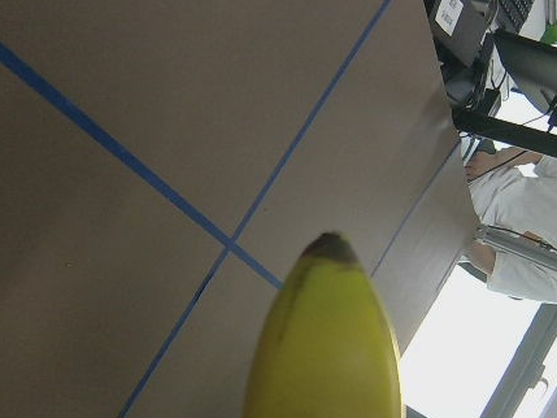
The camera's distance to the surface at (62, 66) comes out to 16.7in.
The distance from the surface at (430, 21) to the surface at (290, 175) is 15.1in.
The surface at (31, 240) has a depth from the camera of 17.8in.
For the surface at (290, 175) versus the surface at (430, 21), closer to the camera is the surface at (290, 175).
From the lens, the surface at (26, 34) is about 15.5in away.
